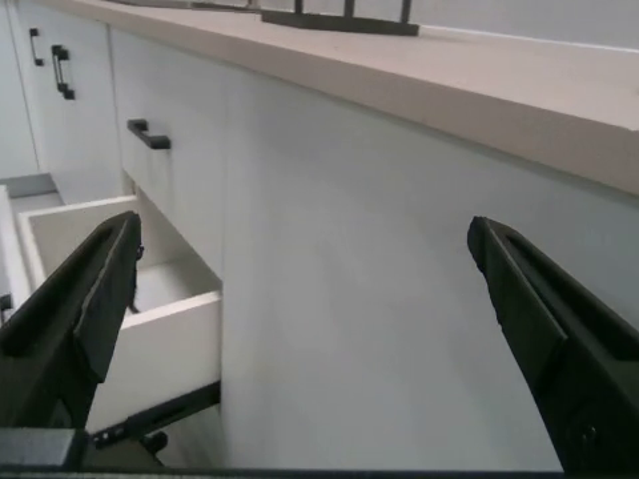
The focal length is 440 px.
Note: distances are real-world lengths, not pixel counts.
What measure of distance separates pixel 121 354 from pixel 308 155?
310 mm

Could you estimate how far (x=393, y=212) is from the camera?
24.8 centimetres

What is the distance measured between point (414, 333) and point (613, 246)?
11.4 cm

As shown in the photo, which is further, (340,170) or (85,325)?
(340,170)

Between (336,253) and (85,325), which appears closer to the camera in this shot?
(85,325)

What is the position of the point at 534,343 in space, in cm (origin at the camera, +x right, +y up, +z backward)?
(4.6, -2.3, -9.9)

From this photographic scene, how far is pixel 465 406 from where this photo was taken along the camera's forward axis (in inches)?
9.61

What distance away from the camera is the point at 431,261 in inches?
9.31

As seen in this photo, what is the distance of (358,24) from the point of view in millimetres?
477

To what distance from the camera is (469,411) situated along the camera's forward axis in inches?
9.56

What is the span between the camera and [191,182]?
462mm

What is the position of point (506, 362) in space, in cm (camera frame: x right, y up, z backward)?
(8.9, -5.9, -21.9)

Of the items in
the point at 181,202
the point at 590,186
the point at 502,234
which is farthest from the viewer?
the point at 181,202

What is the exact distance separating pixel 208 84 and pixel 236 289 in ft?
0.64

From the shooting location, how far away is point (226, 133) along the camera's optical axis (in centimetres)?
37.3

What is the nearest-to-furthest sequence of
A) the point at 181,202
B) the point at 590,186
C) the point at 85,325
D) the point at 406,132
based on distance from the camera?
the point at 85,325
the point at 590,186
the point at 406,132
the point at 181,202

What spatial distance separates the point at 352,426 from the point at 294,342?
7.8 centimetres

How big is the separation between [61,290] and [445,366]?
21.1 cm

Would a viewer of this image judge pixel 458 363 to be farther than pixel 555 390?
Yes

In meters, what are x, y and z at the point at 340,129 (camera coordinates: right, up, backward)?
(0.012, 0.066, -0.263)

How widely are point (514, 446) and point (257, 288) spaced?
0.23 metres

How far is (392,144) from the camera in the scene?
0.775 feet

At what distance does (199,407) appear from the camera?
546 mm
